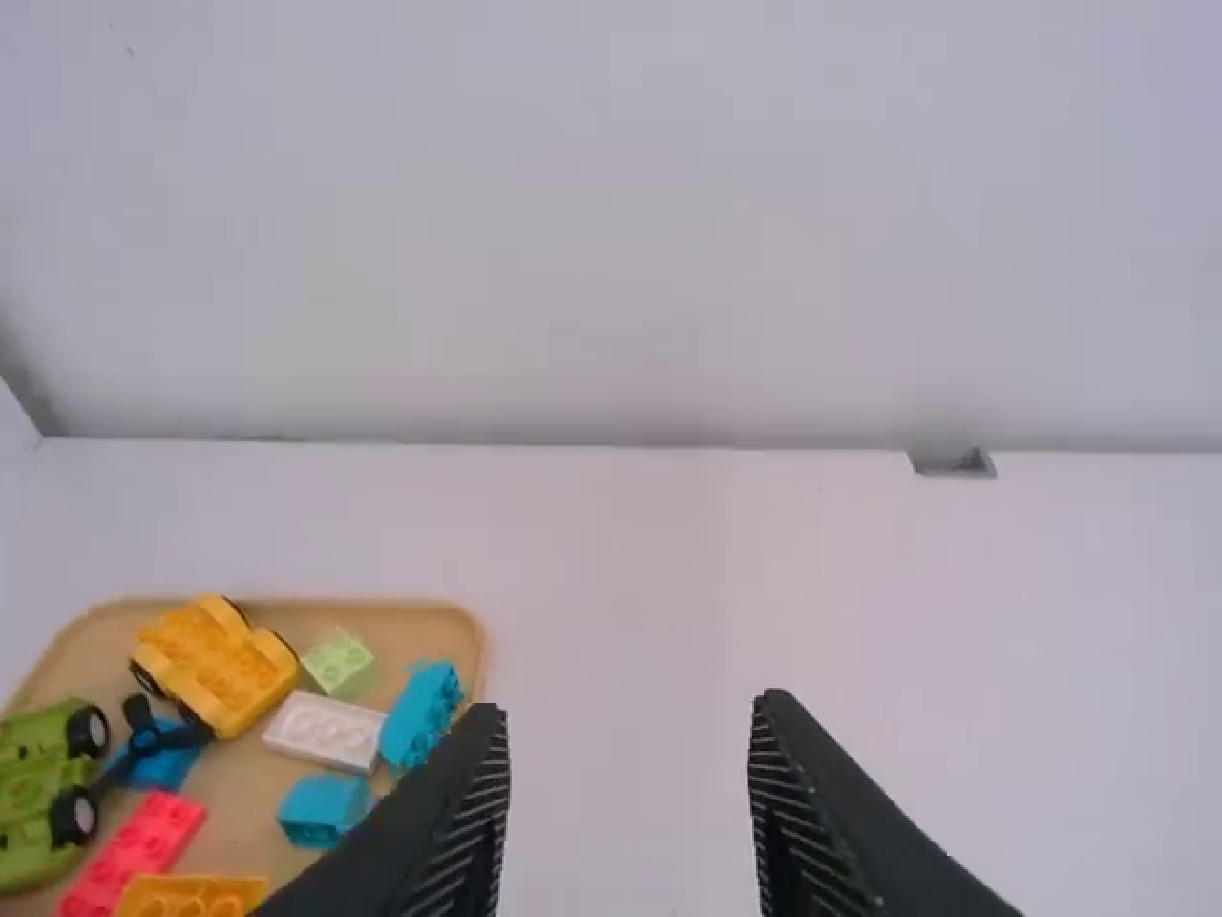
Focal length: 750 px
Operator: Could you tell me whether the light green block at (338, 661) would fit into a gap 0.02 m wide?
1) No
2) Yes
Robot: 1
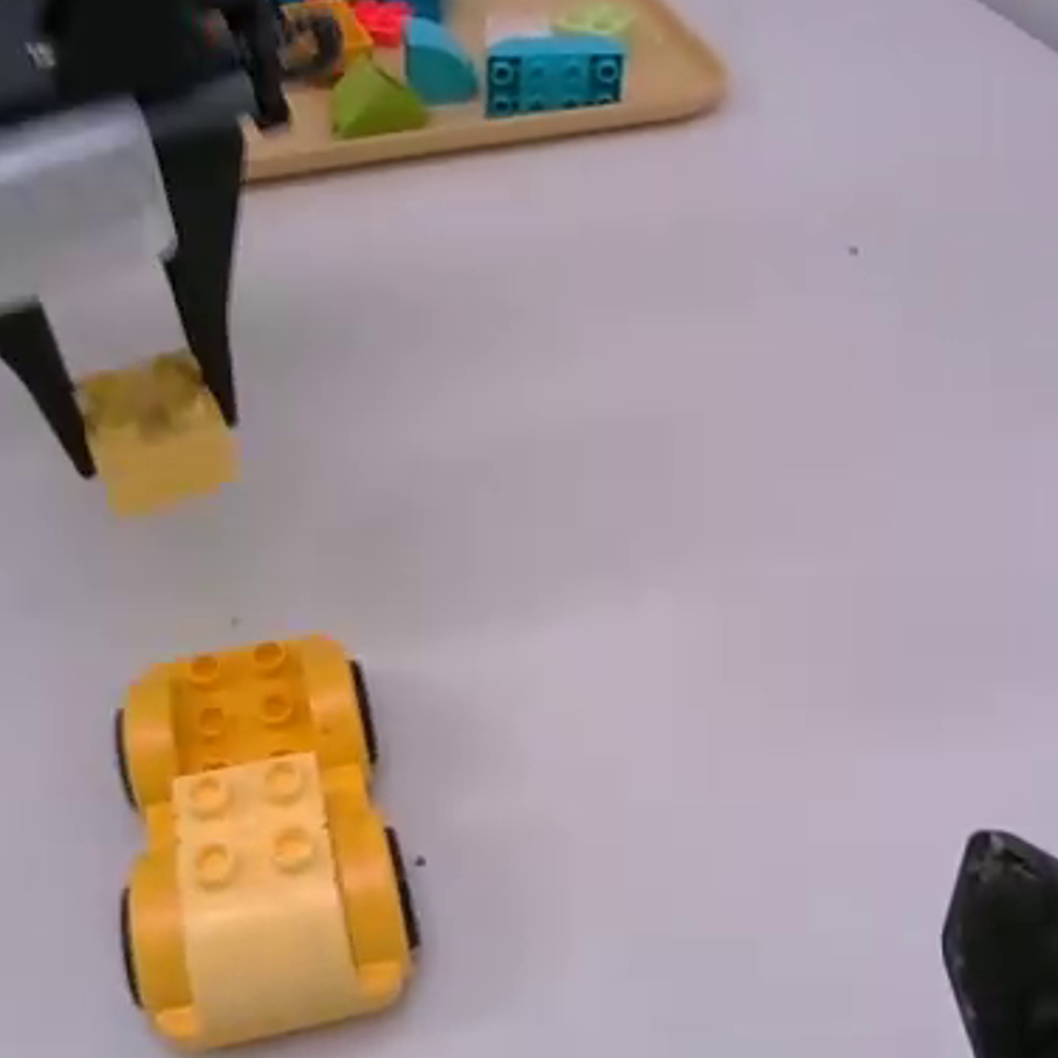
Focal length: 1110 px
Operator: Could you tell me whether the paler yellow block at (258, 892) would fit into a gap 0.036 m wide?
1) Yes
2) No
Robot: 2
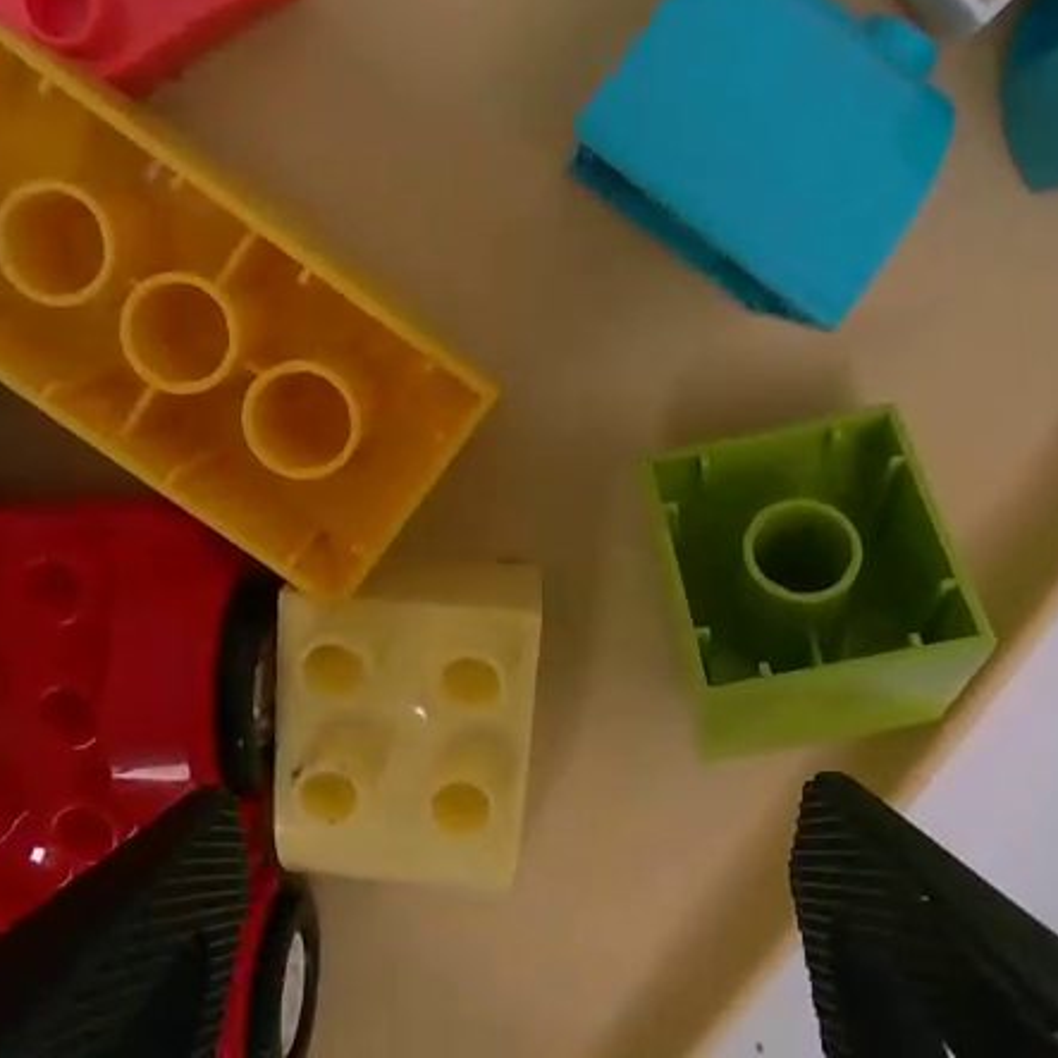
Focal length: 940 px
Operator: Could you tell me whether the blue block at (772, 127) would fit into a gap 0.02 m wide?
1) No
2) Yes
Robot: 1
